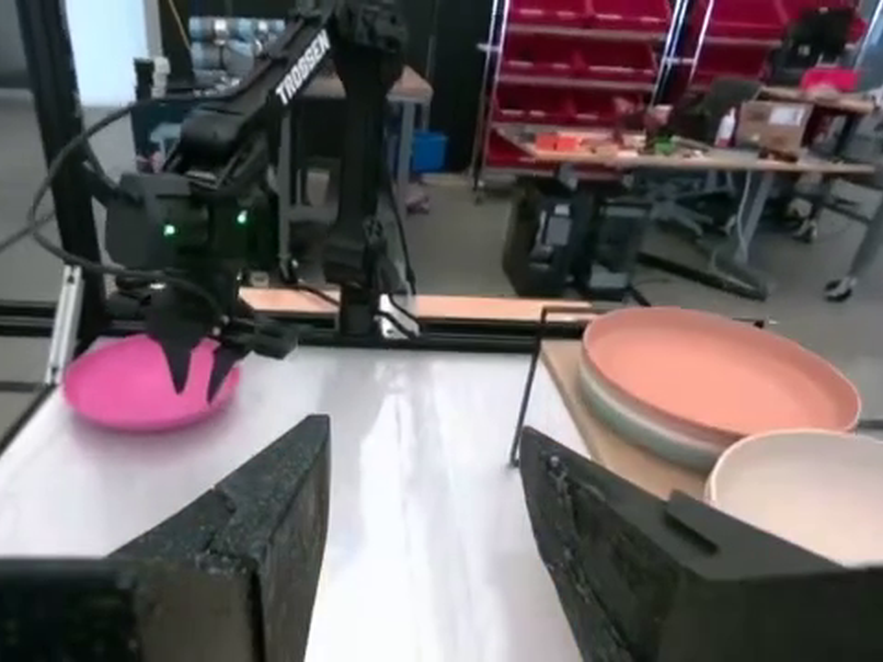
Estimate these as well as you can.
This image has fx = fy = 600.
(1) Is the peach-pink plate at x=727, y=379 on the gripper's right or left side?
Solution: right
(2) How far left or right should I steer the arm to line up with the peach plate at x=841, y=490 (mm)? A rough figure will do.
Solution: right: 273
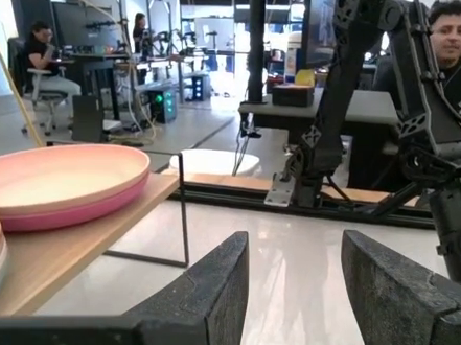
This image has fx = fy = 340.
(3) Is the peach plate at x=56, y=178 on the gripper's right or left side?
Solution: left
